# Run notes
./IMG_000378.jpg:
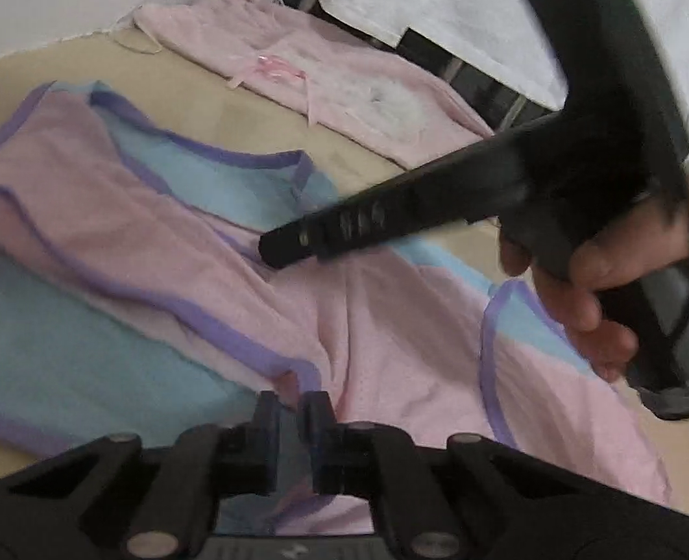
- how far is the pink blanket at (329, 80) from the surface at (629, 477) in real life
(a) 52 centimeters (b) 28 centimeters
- a
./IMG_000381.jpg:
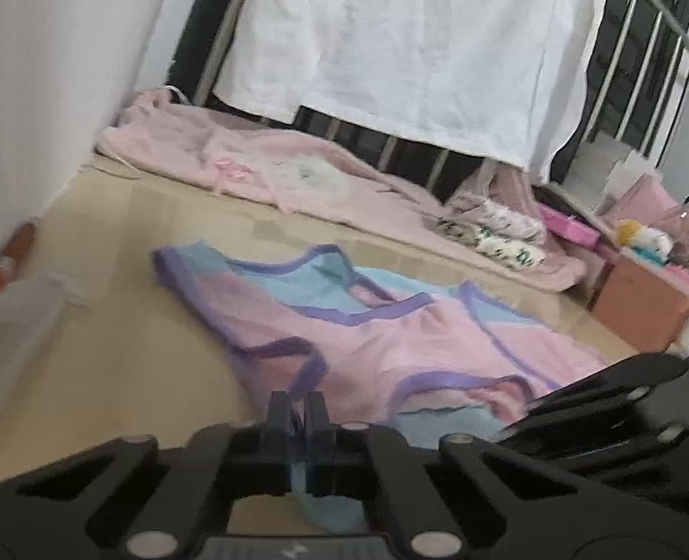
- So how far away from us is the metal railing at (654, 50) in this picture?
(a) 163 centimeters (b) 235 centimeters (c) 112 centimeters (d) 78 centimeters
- c
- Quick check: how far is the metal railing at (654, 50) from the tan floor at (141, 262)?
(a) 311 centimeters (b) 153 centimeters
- b
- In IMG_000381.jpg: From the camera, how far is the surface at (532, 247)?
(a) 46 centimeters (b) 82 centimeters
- b
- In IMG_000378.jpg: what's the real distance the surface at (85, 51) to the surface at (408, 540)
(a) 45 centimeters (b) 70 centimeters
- a
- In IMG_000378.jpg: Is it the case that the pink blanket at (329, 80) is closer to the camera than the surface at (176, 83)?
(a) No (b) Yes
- a
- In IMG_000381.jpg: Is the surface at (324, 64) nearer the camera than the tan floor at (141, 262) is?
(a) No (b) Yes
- a
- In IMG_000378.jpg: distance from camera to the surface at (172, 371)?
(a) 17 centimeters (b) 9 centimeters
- a
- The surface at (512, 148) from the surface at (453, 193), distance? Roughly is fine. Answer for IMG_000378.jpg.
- 2 centimeters
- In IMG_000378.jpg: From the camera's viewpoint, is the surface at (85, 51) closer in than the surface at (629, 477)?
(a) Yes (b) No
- b
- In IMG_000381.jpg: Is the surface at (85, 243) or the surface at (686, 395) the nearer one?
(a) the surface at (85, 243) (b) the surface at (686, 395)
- b
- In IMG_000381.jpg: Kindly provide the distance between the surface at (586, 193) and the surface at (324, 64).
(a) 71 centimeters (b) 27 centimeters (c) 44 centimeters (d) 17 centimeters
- a
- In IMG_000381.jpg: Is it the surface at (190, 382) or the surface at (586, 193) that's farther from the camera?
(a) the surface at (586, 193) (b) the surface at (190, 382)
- a
